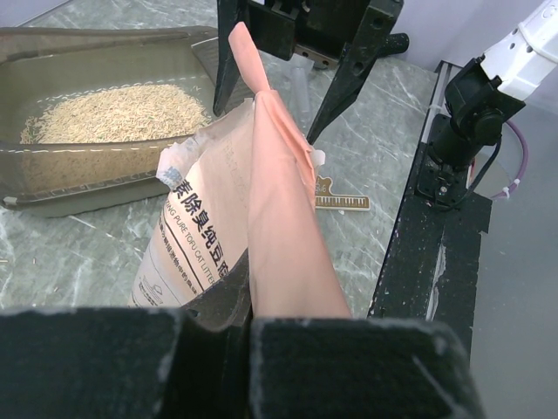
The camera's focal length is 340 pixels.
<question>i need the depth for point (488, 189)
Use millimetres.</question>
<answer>520</answer>
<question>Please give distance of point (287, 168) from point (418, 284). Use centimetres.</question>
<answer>36.7</answer>
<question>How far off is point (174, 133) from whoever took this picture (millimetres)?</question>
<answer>476</answer>
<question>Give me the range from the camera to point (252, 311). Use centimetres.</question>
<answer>7.9</answer>
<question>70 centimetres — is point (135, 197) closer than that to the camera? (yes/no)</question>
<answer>Yes.</answer>
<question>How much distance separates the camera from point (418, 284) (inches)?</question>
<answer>16.4</answer>
